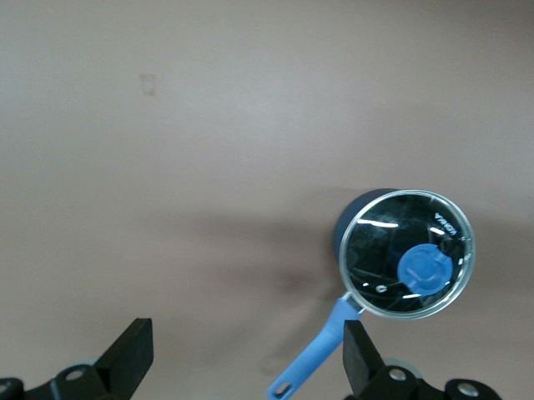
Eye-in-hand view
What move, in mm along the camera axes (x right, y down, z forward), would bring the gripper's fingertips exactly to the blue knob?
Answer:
(189, 12, 202)
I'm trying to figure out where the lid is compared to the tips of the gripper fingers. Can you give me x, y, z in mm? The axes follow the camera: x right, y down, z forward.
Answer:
(167, -30, 242)
